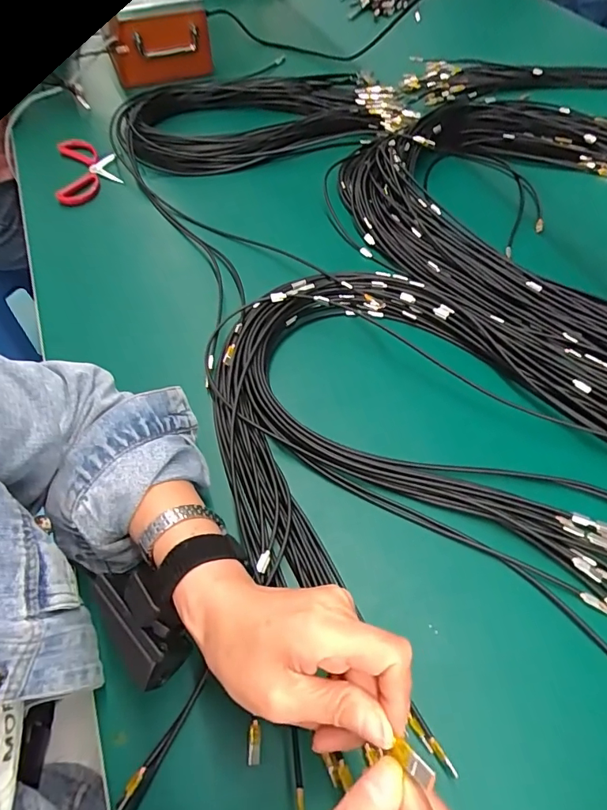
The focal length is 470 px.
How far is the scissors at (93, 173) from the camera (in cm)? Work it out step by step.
Edges: (58, 144), (122, 183)
True span across the line of sight ≈ 11.3 cm
Span in the image = √((122 − 58)² + (183 − 144)²) = 75 px
Depth = focal length × true span ÷ span in the image = 470 × 11.3 ÷ 75 = 70.8 cm
